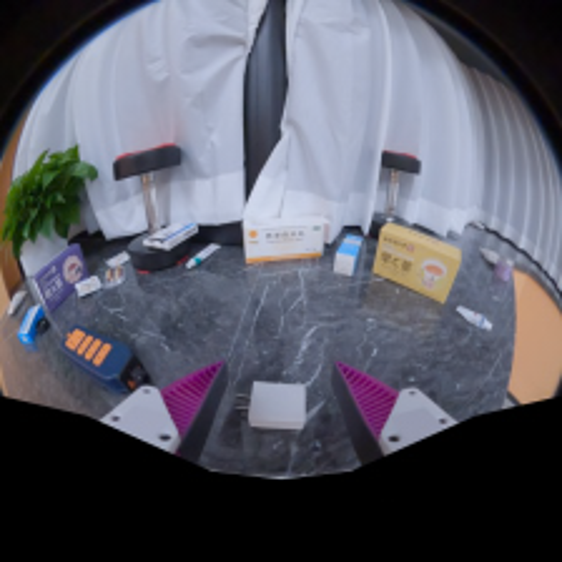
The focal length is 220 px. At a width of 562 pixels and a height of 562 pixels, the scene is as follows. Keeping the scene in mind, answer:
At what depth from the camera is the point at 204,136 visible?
0.371 m

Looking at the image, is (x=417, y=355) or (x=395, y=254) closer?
(x=417, y=355)

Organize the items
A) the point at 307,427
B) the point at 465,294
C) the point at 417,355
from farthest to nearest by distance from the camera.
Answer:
the point at 465,294
the point at 417,355
the point at 307,427

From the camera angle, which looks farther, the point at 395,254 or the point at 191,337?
the point at 395,254

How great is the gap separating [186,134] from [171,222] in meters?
0.225

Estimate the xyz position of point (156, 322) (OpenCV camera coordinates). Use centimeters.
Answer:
(-19.5, 6.6, 30.1)

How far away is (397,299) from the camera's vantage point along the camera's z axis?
357 millimetres

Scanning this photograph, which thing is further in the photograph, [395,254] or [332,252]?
[332,252]

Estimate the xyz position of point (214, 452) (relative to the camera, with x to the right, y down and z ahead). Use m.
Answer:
(-0.063, 0.164, 0.151)

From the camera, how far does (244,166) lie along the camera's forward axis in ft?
1.383

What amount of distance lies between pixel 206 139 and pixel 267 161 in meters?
0.144

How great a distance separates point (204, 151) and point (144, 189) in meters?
0.159

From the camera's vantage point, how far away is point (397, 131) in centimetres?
48.0

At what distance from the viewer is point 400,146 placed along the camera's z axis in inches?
19.96

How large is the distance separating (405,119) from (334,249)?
0.497 metres

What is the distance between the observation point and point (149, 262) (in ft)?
1.351

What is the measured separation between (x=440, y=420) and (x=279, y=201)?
18.83 inches

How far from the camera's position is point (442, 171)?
1.791 feet

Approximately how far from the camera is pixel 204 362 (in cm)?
24.7

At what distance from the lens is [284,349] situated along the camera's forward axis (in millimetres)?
270

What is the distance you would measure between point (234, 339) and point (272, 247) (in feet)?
0.752

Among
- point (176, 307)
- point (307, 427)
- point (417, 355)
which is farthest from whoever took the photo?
point (176, 307)

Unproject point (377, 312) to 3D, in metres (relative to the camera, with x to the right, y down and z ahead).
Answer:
(0.156, 0.052, 0.330)
